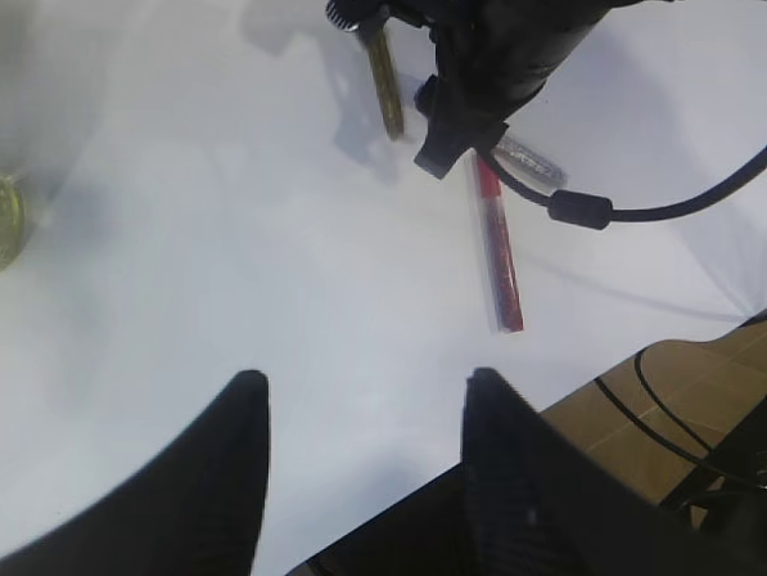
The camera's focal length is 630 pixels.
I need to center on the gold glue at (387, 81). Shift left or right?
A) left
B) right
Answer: B
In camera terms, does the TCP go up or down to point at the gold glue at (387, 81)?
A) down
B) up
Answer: B
